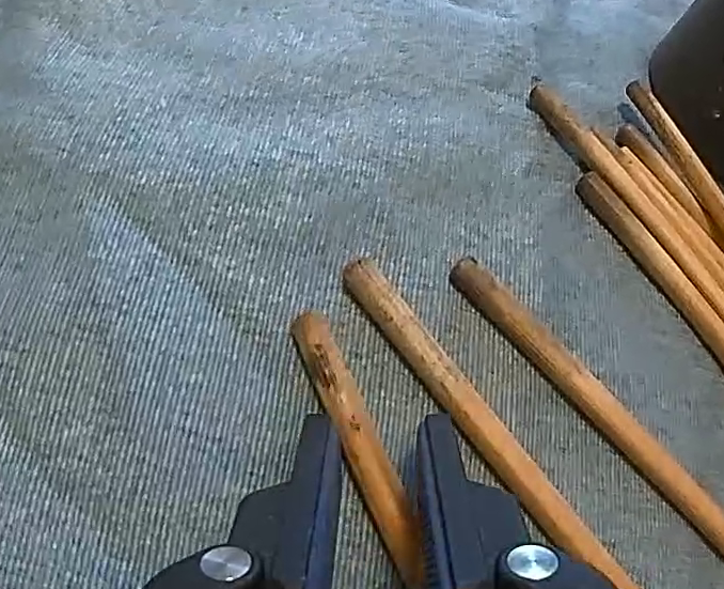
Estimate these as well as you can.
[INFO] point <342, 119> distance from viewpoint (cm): 16.5
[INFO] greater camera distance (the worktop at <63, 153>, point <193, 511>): worktop at <63, 153>
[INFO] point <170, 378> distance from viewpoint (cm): 12.5
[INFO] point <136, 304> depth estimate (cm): 12.9
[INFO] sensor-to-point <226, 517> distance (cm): 11.7
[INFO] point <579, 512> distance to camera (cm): 13.5
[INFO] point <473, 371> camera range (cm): 14.4
